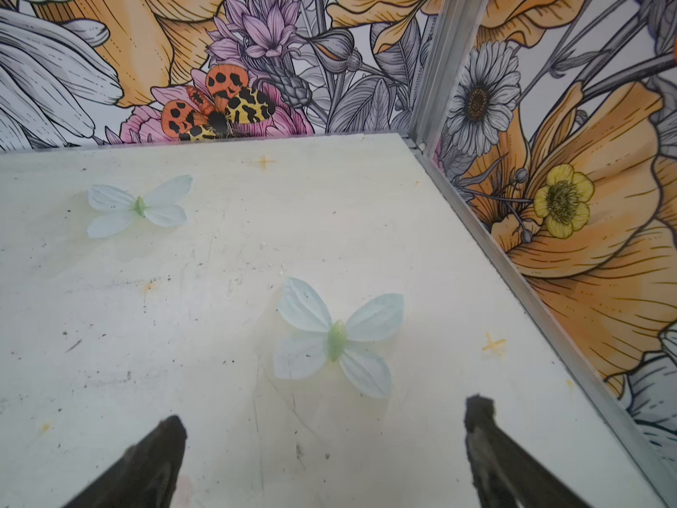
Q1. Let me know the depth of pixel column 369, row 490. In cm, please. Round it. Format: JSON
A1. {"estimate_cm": 16}

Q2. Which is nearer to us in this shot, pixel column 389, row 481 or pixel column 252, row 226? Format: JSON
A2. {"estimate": "pixel column 389, row 481"}

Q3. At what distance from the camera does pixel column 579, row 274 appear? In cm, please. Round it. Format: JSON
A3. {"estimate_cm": 28}

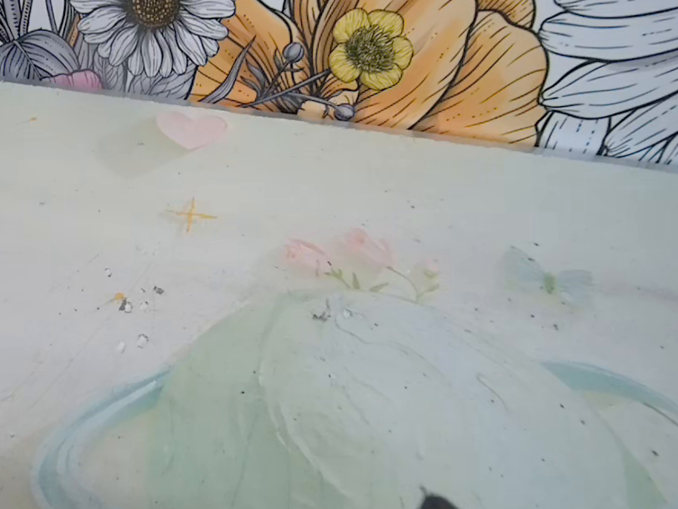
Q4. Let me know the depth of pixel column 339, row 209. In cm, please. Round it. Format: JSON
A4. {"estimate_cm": 37}

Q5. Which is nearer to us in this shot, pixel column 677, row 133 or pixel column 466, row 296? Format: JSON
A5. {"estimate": "pixel column 466, row 296"}

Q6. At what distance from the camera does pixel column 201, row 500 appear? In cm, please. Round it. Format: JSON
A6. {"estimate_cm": 21}

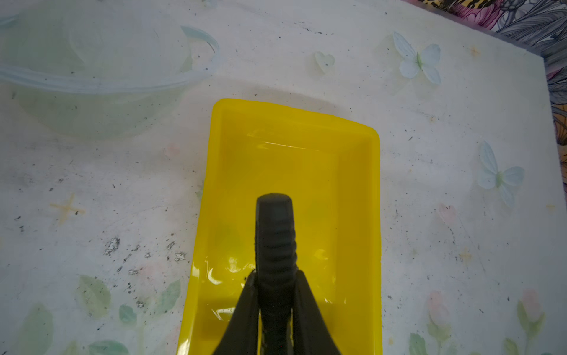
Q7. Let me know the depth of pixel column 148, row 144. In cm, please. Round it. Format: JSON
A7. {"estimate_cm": 24}

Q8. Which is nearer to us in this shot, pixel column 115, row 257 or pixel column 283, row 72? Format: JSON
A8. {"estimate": "pixel column 115, row 257"}

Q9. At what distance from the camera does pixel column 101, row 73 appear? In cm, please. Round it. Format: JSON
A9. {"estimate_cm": 24}

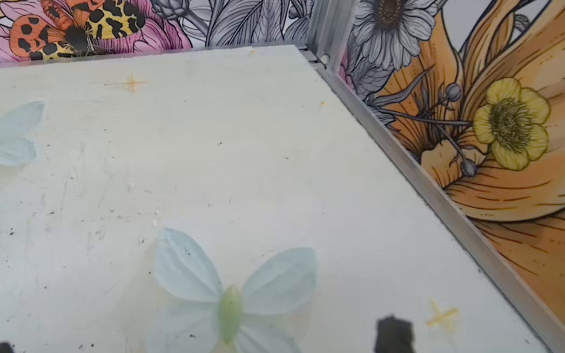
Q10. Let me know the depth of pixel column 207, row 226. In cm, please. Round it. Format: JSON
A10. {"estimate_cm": 25}

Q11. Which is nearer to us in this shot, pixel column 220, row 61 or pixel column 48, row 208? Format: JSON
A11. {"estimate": "pixel column 48, row 208"}

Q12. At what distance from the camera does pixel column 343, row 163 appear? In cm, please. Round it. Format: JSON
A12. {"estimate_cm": 32}

